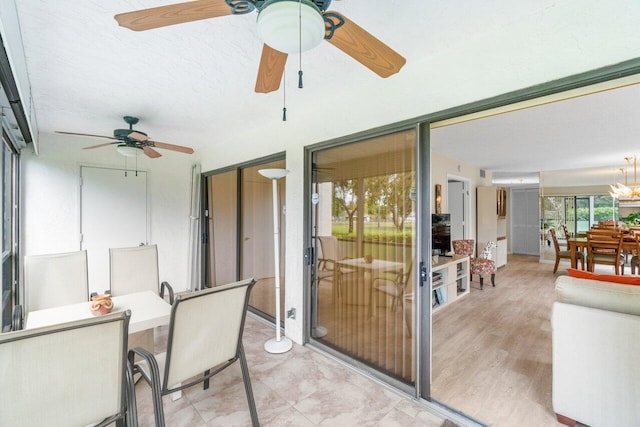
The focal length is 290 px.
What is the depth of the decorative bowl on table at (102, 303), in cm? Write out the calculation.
Endpoints: (90, 304), (113, 304)
Physical size ≈ 16.9 cm
Size in pixels = 113 − 90 = 23 px
Depth = focal length × physical size ÷ size in pixels = 290 × 16.9 ÷ 23 = 213.1 cm
